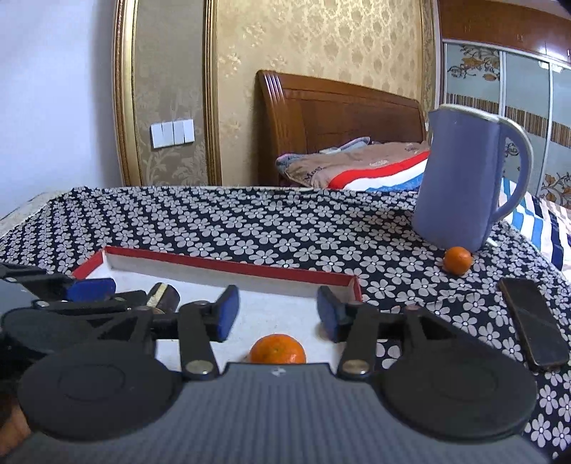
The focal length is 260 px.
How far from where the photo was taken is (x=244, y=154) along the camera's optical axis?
4.000ft

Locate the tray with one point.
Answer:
[228,266]

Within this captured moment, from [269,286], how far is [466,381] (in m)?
0.250

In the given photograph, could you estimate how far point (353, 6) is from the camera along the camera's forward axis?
4.210 feet

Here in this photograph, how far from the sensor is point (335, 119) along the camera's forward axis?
1386 millimetres

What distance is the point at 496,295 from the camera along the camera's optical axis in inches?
10.13

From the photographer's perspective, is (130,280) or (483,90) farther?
(483,90)

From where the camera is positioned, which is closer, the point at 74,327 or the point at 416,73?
the point at 74,327

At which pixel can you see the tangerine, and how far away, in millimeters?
(277, 349), 187 millimeters

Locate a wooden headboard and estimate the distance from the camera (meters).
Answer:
[331, 118], 1.366 meters

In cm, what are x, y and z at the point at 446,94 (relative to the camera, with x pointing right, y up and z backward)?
(219.4, 170.8, -262.4)

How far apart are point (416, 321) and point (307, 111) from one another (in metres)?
1.331

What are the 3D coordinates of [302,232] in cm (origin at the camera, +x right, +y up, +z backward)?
(4.0, -1.1, -42.3)

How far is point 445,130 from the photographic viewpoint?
13.73 inches

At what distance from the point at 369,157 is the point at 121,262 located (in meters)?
1.265

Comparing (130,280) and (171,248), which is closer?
(130,280)

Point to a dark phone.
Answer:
(533, 323)

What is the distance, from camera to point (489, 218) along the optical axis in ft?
1.137

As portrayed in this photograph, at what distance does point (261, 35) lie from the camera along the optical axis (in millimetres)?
1032

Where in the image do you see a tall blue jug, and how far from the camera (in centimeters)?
(460, 182), 34.5 centimeters

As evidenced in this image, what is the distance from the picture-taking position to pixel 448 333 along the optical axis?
0.211ft

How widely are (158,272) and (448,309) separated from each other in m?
0.351
